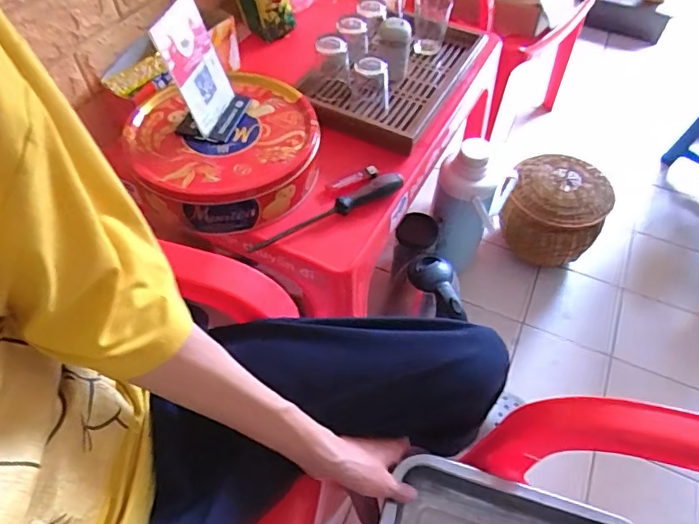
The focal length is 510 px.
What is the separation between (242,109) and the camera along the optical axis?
0.74m

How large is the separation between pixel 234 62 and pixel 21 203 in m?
0.70

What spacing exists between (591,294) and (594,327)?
0.09 meters

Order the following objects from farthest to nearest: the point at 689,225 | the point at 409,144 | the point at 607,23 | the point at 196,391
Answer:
the point at 607,23 → the point at 689,225 → the point at 409,144 → the point at 196,391

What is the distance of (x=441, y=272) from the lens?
3.376ft

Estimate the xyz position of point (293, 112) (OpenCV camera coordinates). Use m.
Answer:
(-0.082, -0.219, 0.739)

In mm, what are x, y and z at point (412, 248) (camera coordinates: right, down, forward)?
(139, -29, 1124)

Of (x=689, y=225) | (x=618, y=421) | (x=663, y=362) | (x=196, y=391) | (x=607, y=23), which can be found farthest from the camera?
(x=607, y=23)

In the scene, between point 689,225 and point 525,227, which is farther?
point 689,225

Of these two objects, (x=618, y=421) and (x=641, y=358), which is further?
(x=641, y=358)

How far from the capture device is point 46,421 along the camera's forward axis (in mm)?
373

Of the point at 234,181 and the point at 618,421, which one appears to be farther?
the point at 234,181

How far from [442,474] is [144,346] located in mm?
377

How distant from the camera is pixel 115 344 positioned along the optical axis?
36.0 cm

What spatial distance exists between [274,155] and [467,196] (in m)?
0.50

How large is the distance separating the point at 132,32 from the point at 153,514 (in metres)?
0.70

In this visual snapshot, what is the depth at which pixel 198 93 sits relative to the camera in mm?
680

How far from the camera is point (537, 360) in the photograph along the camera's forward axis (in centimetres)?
121.2

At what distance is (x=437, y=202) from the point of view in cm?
110.0

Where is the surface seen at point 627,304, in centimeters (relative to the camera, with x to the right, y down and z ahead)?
(69.6, 10.7, 126.7)

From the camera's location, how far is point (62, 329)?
0.34 meters

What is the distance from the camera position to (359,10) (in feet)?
2.83

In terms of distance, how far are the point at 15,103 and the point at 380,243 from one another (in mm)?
554
